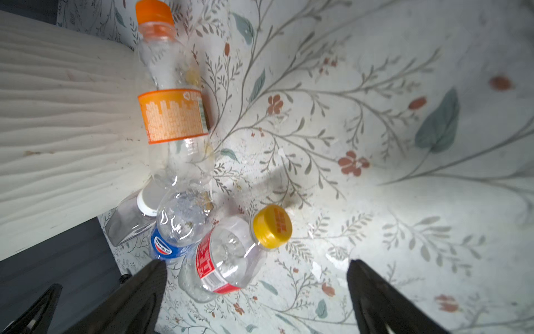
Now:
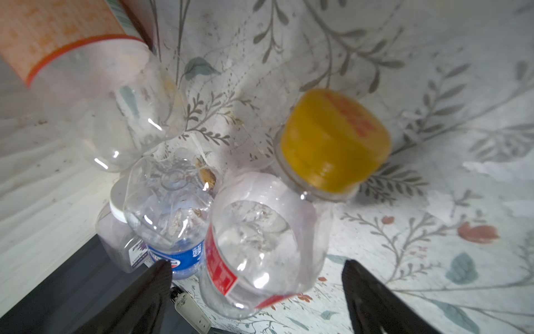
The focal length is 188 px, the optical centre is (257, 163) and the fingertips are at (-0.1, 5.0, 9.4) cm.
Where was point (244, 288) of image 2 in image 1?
[215, 275]
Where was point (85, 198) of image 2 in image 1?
[125, 187]
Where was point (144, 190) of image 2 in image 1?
[174, 203]
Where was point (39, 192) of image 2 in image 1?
[108, 178]
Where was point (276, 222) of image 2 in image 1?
[239, 250]
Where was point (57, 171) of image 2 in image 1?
[122, 168]
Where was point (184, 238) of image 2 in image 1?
[186, 239]
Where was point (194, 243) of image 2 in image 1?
[185, 244]
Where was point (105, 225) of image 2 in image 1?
[124, 206]
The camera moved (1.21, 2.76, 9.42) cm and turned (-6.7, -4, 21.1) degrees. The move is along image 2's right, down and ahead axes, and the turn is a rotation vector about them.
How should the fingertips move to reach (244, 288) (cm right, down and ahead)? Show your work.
Same point in image 1: (215, 275)
Lens distortion: small, but non-square pixels can throw off triangulation
Estimated depth ≈ 8.0 cm
Right of the camera ≈ -0.6 cm
Down from the camera ≈ 5.0 cm
From the fingertips = (right, down, depth) − fingertips = (-0.6, 5.0, 8.0) − (-0.1, 5.0, 9.4) = (-0.5, 0.0, -1.4) cm
Between the fingers? yes
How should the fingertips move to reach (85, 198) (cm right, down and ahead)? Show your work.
Same point in image 1: (125, 187)
Lens distortion: small
Without the rotation = (125, 187) rotated by (6.7, 4, -21.1) degrees = (158, 205)
Parallax in x = 158 − 85 = 73 px
Pixels from centre = 158 − 257 = -99 px
Depth = (focal length × move right − pixels from centre × move ahead) ÷ parallax = (188 × 1.21 − (-99) × 9.42) ÷ 73 = (227.48 − (-932.58)) ÷ 73 = 1160.06 ÷ 73 = 15.9 cm
Right of the camera ≈ -14.6 cm
Down from the camera ≈ 2.8 cm
From the fingertips = (right, down, depth) − fingertips = (-14.6, 2.8, 15.9) − (-0.1, 5.0, 9.4) = (-14.5, -2.2, 6.5) cm
Between the fingers? no
